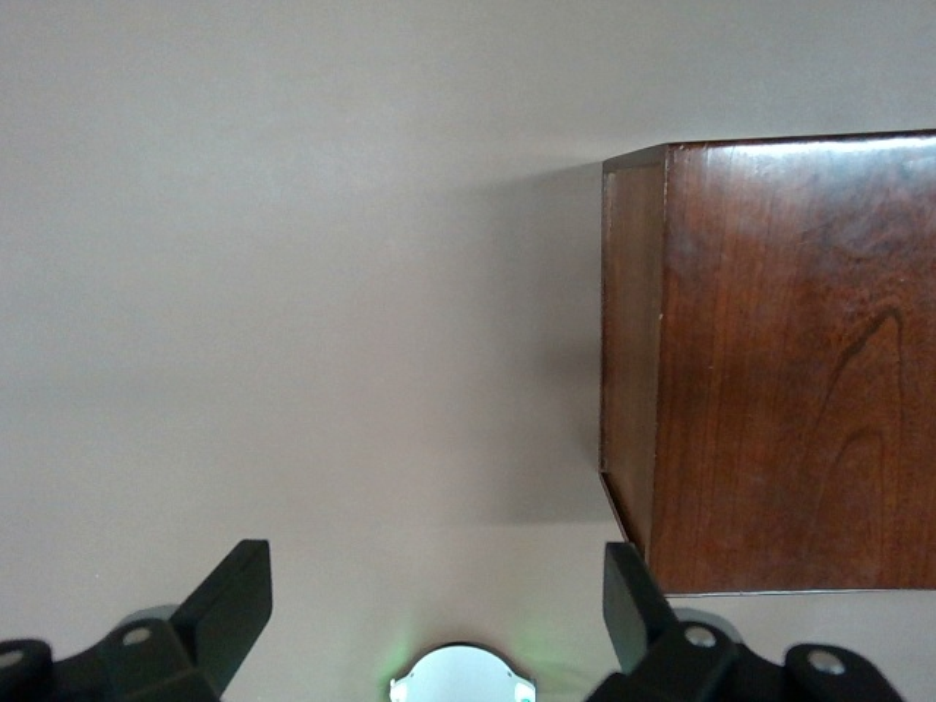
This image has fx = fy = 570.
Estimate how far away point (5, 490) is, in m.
0.685
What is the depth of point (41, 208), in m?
0.592
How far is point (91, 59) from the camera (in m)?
0.552
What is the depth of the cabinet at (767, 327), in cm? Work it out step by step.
Actual size ≈ 33.9 cm
Edges: (767, 139), (767, 590)
Size in pixels = 590 - 139 = 451 px
Depth = focal length × actual size / size in pixels = 570 × 33.9 / 451 = 42.8 cm
